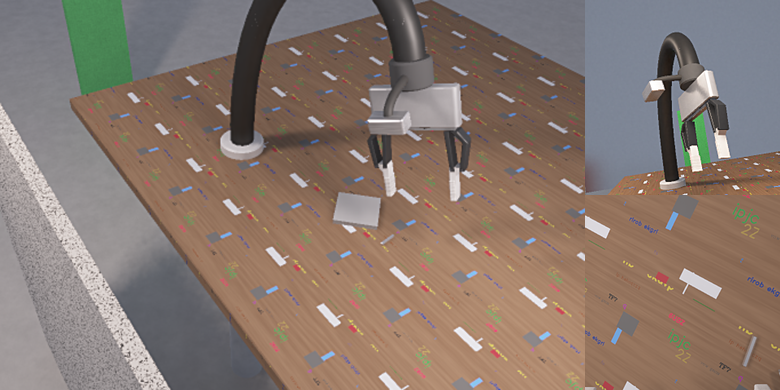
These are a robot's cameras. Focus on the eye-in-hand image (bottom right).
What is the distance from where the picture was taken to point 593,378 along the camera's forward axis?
12.68 inches

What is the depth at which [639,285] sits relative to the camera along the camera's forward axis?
0.30 metres

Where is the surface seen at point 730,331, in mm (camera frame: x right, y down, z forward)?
(50, 41, 274)

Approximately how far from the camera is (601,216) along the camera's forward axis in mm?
308

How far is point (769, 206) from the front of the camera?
0.26 metres

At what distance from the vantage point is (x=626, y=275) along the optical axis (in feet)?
0.99

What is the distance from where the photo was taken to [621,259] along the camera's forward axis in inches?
11.96

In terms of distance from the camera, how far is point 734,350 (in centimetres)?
27.4

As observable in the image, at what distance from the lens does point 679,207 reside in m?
0.28

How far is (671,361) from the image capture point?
29.3 centimetres
